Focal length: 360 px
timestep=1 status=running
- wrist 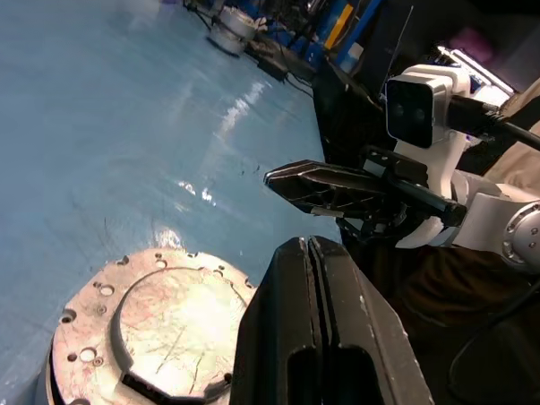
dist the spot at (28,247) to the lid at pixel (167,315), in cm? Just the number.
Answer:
10.4
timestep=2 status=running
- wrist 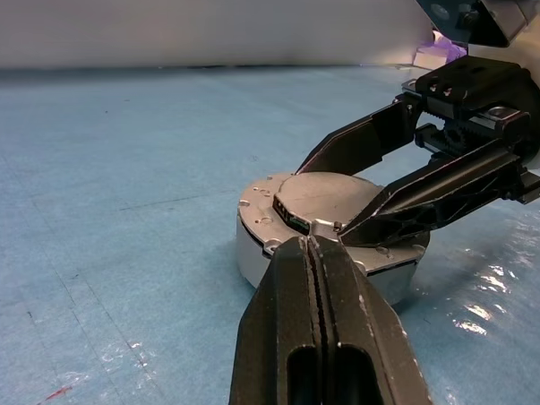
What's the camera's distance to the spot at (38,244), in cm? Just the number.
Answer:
19.1
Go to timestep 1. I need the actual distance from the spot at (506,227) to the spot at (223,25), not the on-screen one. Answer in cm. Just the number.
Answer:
66.8
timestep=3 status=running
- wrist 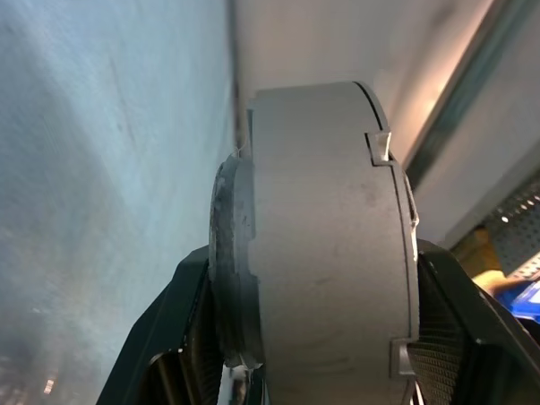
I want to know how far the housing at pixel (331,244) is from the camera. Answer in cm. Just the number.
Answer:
6.9
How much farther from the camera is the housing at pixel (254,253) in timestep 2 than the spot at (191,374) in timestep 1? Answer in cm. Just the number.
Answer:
2.8
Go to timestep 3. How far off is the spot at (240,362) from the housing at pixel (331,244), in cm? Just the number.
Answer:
3.8
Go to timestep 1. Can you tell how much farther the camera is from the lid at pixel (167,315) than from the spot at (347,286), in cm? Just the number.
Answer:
6.7
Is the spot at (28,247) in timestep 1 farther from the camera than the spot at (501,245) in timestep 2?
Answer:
no
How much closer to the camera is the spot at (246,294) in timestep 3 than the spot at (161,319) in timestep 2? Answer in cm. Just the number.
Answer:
8.7
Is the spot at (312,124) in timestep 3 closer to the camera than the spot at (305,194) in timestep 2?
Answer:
yes
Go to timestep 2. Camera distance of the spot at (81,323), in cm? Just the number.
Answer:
15.2
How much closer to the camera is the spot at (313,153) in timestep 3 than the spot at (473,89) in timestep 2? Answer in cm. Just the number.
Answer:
6.6
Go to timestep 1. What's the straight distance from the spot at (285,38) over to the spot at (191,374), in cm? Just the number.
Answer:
106.4
